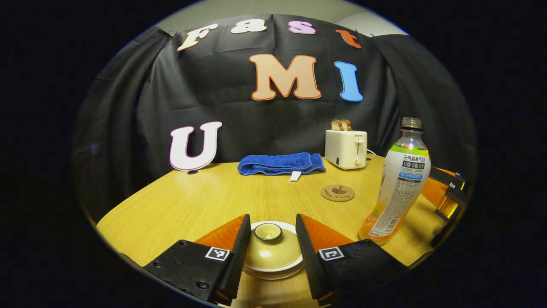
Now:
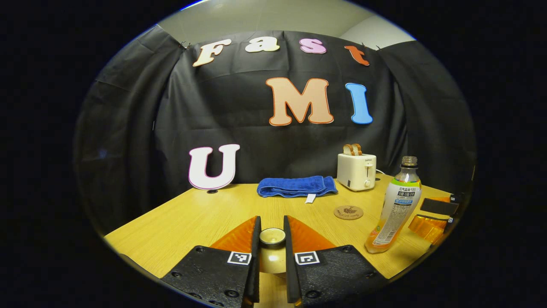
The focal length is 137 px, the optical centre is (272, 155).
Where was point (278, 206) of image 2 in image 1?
[259, 185]
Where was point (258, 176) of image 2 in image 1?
[241, 155]
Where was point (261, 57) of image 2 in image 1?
[247, 37]
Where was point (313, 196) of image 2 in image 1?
[298, 173]
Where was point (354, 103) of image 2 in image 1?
[343, 80]
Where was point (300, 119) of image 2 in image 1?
[284, 94]
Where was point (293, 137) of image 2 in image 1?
[277, 113]
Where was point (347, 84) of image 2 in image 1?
[336, 63]
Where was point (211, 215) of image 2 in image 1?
[187, 196]
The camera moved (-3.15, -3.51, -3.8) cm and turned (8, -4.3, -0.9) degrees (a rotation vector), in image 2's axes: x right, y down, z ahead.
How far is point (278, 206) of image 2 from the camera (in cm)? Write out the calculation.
Same point in image 1: (259, 185)
Lens distortion: too large to triangulate
Depth ≈ 41.3 cm
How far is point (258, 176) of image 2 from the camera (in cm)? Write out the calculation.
Same point in image 1: (241, 155)
Lens distortion: small
Corrected for the turn = (241, 155) rotated by (-8, 4.3, 0.9) degrees = (251, 174)
Shift in x = 251 - 258 = -7 px, too small to triangulate
Depth ≈ 72.6 cm
